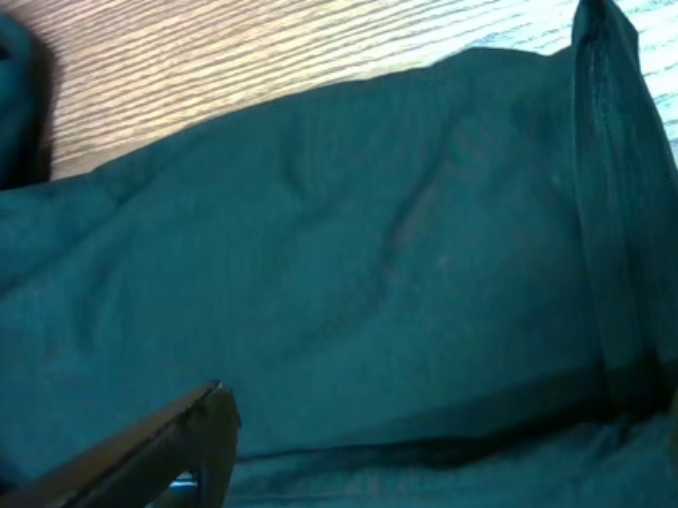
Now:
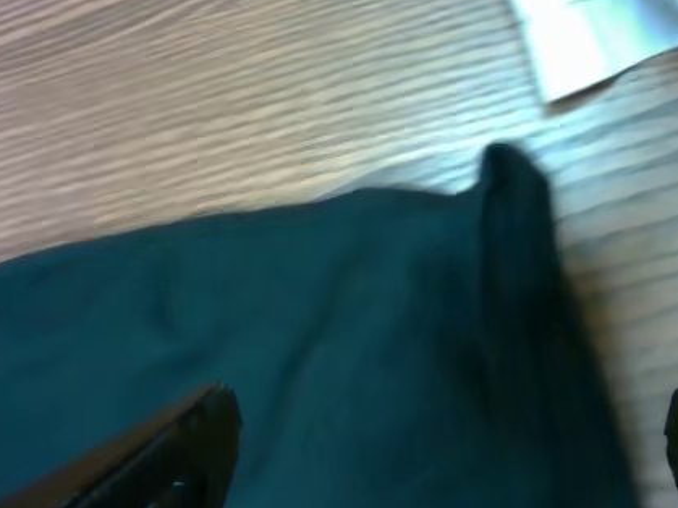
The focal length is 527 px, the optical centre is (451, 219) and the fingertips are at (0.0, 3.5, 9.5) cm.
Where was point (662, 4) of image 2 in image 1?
out of view
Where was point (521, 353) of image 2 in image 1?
[609, 191]
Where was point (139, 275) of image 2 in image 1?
[271, 141]
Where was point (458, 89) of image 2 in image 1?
out of view
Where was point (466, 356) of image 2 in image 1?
[558, 196]
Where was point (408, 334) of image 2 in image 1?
[506, 179]
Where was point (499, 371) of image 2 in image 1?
[588, 207]
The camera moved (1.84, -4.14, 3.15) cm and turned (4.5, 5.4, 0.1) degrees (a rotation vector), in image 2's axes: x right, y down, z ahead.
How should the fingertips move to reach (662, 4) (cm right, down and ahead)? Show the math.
Match in image 1: out of view, so can't triangulate
Depth ≈ 16.5 cm
Right of the camera = (x - centre x) * depth / focal length = (662 - 451) * 16.5 / 527 = 6.6 cm
Down from the camera = (y - centre y) * depth / focal length = (4 - 219) * 16.5 / 527 = -6.7 cm
From the fingertips = (right, down, depth) - fingertips = (6.6, -6.7, 16.5) - (0.0, 3.5, 9.5) = (6.6, -10.2, 7.0) cm
Would the fingertips close on that exact spot? no
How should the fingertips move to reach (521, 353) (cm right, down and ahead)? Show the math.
Match in image 1: (609, 191)
Lens distortion: small
With the camera's turn undone = (609, 191) rotated by (-4.5, -5.4, -0.1) degrees = (556, 232)
Shift in y = 232 - 353 = -121 px
Pixels from centre = 232 - 219 = 13 px
Depth = (focal length * move down - pixels from centre * move ahead) / shift = (527 * (-4.14) - 13 * 3.15) / (-121) = (-2181.78 - 40.95) / (-121) = -2222.73 / (-121) = 18.4 cm
Right of the camera = (x - centre x) * depth / focal length = (521 - 451) * 18.4 / 527 = 2.4 cm
Down from the camera = (y - centre y) * depth / focal length = (353 - 219) * 18.4 / 527 = 4.7 cm
From the fingertips = (right, down, depth) - fingertips = (2.4, 4.7, 18.4) - (0.0, 3.5, 9.5) = (2.4, 1.2, 8.9) cm
Would the fingertips close on that exact spot? no
